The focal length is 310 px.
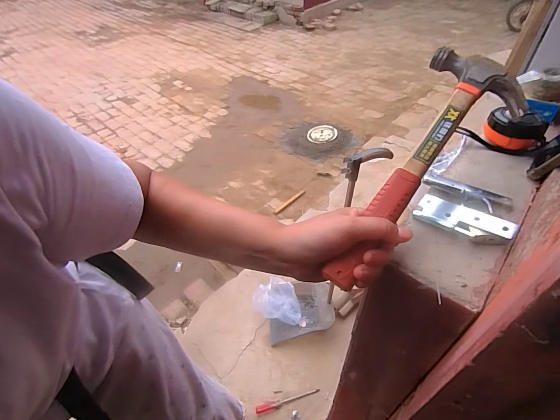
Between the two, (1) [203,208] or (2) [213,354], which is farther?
(2) [213,354]

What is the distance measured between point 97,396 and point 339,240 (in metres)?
0.46

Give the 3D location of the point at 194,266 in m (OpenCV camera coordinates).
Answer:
(-0.546, 0.359, 2.005)

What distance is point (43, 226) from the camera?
0.694ft

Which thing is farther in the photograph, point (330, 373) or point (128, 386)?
point (330, 373)

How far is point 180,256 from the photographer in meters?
2.06

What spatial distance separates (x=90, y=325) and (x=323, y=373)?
0.99 m

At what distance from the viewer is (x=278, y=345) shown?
1295mm

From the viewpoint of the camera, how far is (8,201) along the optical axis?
183 mm

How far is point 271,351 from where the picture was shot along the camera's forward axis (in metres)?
1.28

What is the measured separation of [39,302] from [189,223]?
0.481 ft

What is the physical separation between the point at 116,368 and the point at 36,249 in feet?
1.26

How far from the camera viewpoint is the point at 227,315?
1423 millimetres

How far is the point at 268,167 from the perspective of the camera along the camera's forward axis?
282.7cm

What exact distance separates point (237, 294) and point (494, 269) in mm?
1337

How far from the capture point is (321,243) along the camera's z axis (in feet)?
0.93

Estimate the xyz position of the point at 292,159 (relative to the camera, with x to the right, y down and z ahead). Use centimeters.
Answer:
(10.9, -45.1, 279.7)

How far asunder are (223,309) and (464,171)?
1270 mm

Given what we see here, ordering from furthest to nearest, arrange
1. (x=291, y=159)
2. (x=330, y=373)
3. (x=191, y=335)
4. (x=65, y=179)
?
(x=291, y=159) > (x=191, y=335) > (x=330, y=373) > (x=65, y=179)

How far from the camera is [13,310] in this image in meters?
0.21

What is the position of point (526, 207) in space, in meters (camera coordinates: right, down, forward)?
(0.284, -0.003, 0.364)

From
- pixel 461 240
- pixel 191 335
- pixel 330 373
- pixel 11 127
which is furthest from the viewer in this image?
pixel 191 335

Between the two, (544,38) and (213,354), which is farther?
(213,354)
